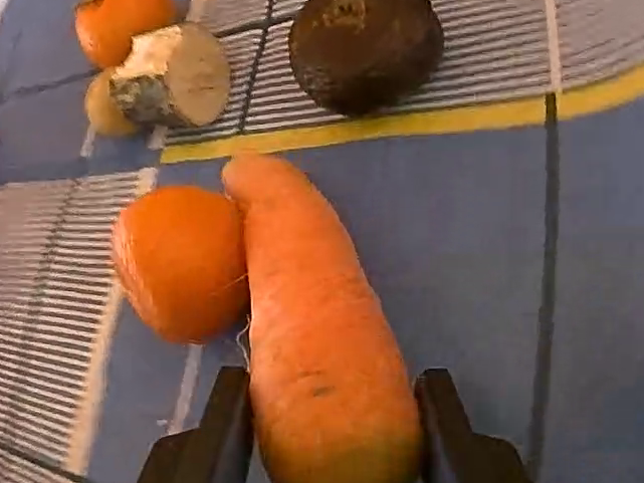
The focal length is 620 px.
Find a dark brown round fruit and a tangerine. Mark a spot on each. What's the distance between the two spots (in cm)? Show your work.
Dark brown round fruit: at (367, 42), depth: about 15.5 cm
Tangerine: at (181, 263), depth: about 13.8 cm
Offset across the image: about 7.1 cm
Depth offset = 15.5 - 13.8 = 1.7 cm
Total distance = sqrt(offset across the image^2 + depth offset^2) = sqrt(7.1^2 + 1.7^2) = 7.3 cm
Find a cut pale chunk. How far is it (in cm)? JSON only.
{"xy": [176, 77], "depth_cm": 18.1}
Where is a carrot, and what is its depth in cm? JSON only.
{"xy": [322, 333], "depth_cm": 11.0}
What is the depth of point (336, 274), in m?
0.120
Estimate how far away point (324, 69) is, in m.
0.162
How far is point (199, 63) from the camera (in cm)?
18.9
